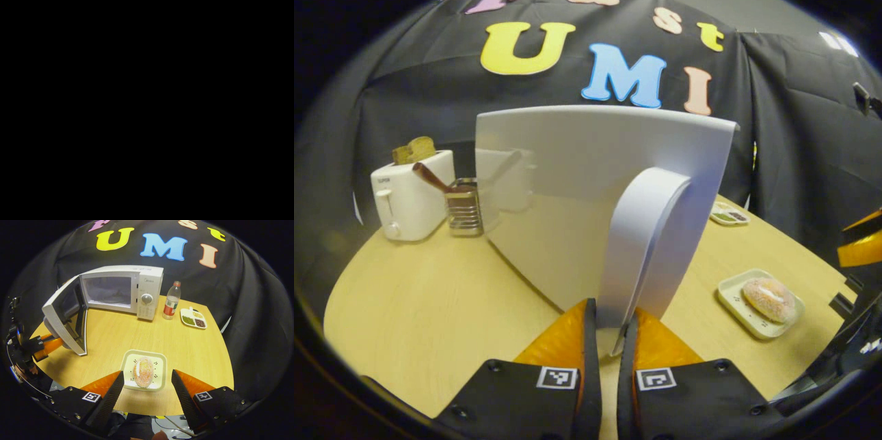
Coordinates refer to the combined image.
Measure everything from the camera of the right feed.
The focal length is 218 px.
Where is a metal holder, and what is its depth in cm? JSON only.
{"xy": [466, 206], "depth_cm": 35.5}
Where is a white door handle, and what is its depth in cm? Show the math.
Location: (643, 241)
Edges: (608, 237), (651, 256)
Size in the image = sqrt((651 - 608)^2 + (256 - 237)^2) = 47 px
True size ≈ 2.1 cm
Distance = focal length * true size / size in the image = 218 * 2.1 / 47 = 9.7 cm
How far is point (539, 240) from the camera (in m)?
0.21
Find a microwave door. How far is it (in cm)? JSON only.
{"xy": [581, 173], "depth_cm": 14.1}
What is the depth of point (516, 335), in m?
0.21
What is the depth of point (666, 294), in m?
0.14
